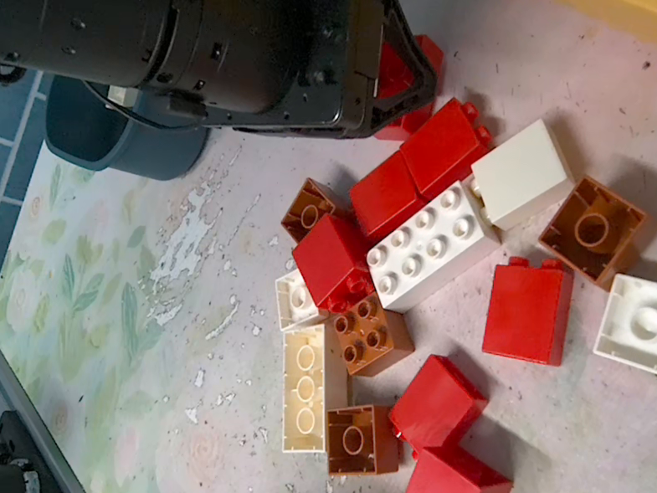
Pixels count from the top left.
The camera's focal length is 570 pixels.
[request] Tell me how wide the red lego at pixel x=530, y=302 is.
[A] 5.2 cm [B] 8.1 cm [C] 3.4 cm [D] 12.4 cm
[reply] [C] 3.4 cm
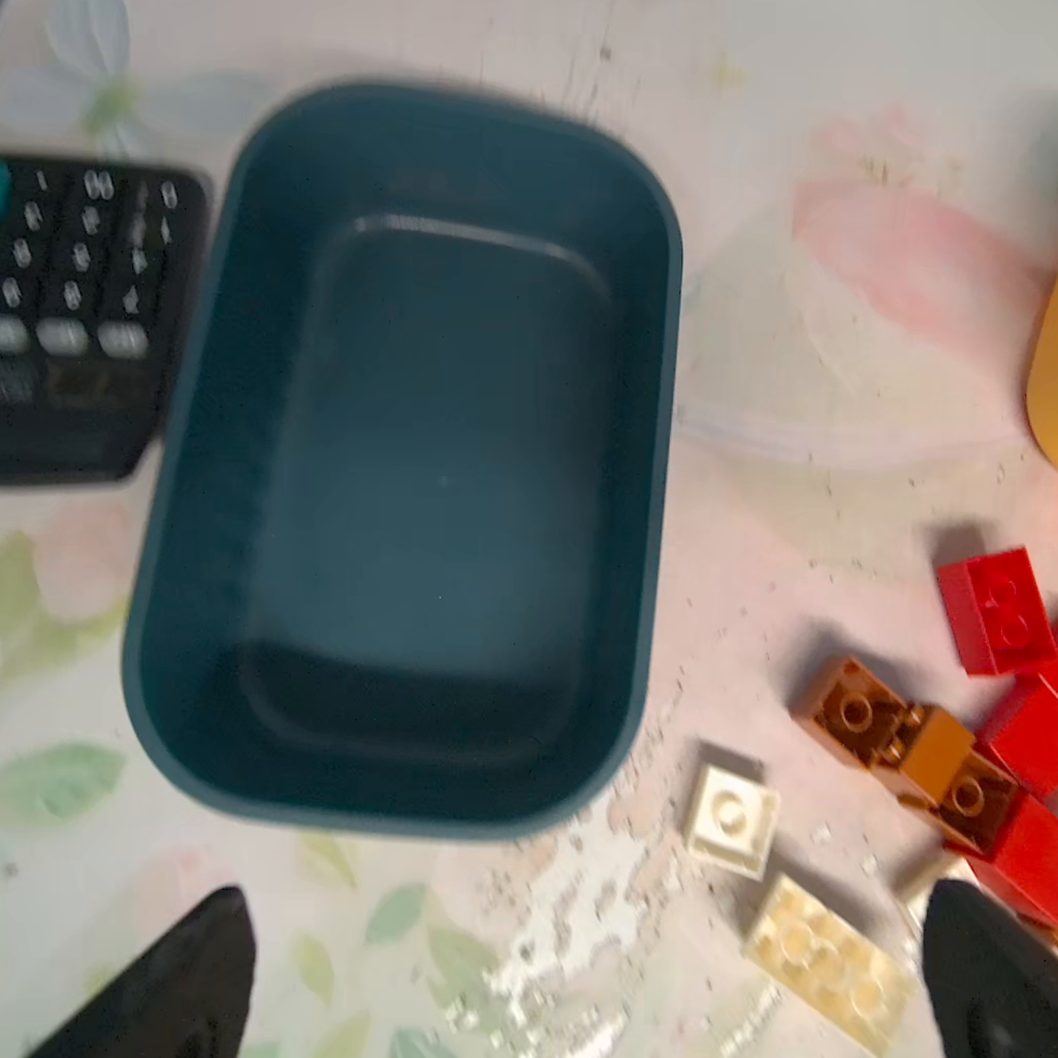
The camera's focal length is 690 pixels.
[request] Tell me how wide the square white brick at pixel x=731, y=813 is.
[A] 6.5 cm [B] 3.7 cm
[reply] [B] 3.7 cm
